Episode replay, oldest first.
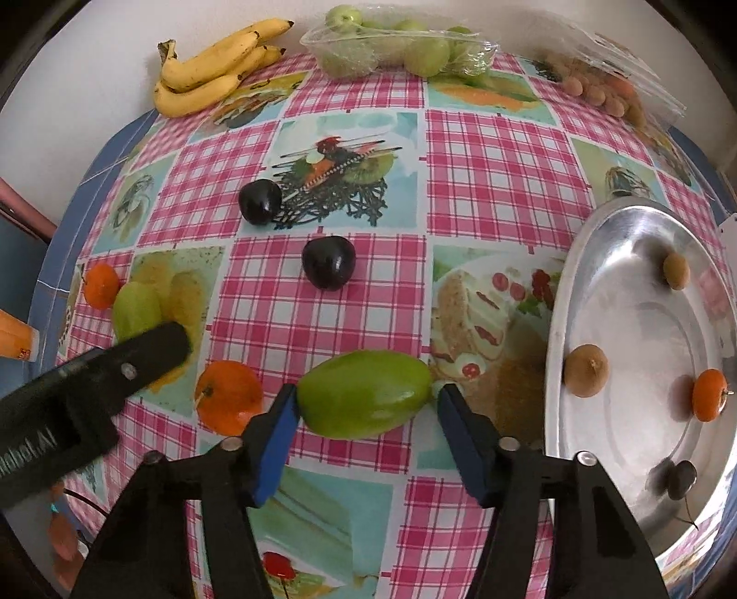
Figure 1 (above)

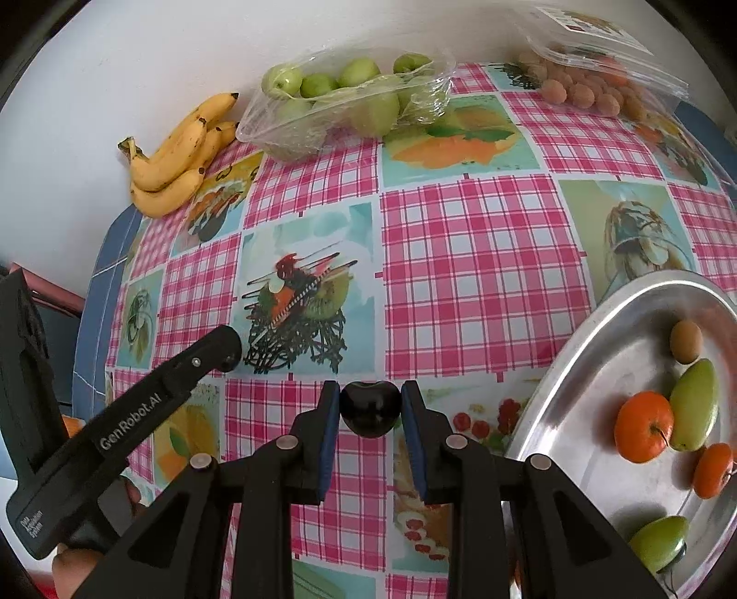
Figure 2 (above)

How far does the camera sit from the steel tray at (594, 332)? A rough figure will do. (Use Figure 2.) 9 centimeters
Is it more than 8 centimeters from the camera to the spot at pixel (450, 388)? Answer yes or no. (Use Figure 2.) yes
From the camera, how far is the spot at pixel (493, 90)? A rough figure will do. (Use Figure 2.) 19 centimeters
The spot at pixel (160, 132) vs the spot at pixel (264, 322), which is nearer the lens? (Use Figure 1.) the spot at pixel (264, 322)
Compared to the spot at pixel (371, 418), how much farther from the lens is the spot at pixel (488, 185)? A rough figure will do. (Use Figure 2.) 5 centimeters
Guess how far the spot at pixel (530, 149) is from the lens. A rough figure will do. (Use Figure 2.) 15 centimeters
